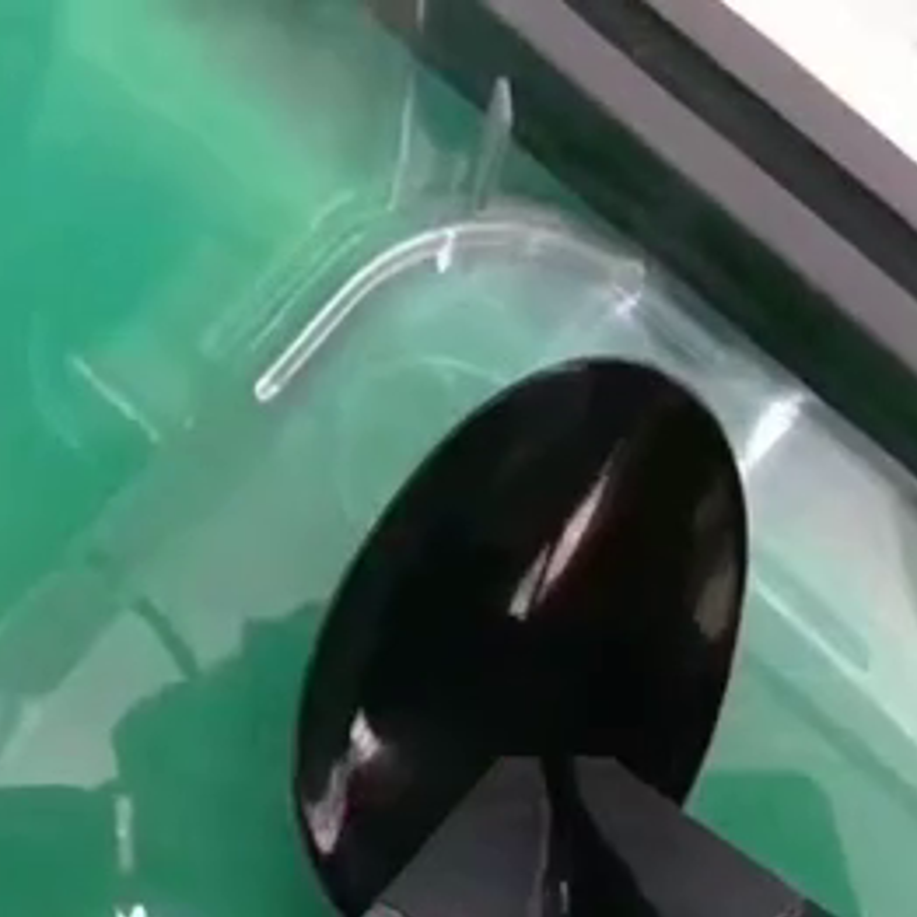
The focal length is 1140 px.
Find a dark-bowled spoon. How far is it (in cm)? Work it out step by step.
Position in the image: (530, 649)
Endpoints: (301, 700), (744, 535)
Size in the image = sqrt((744 - 301)^2 + (700 - 535)^2) = 473 px
Real size: about 4.6 cm
Depth = focal length * real size / size in the image = 1140 * 4.6 / 473 = 11.1 cm
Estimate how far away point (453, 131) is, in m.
0.14
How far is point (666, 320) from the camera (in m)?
0.14
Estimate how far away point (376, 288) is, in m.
0.13
